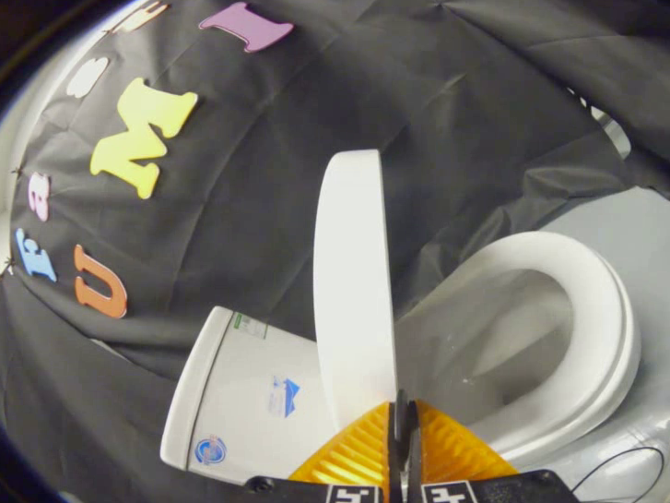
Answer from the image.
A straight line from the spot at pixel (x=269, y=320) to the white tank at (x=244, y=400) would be 27.6 inches long.
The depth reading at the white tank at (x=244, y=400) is 16.0 inches.
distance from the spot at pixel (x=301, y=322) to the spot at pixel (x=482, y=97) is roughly 42.5 inches
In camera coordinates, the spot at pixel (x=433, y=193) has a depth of 34.3 inches.
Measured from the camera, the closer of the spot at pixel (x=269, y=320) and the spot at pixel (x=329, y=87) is the spot at pixel (x=329, y=87).
